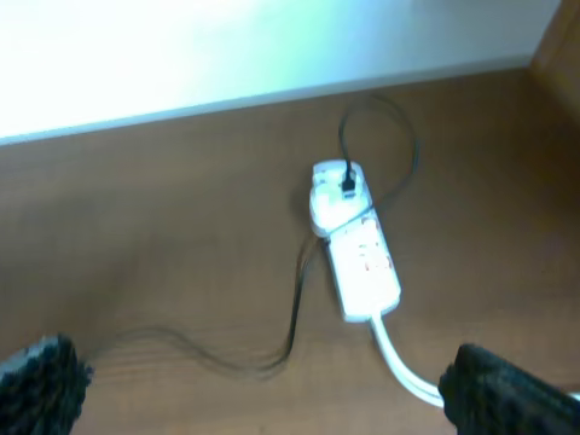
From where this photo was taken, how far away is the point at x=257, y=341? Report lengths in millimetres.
437 mm

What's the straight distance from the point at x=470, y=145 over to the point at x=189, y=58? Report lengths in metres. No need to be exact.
0.44 m

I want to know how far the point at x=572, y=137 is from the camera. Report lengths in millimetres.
600 mm

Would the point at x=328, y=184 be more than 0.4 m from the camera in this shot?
yes

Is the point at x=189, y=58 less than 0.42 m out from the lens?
no

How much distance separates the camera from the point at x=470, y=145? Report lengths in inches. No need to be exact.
23 in

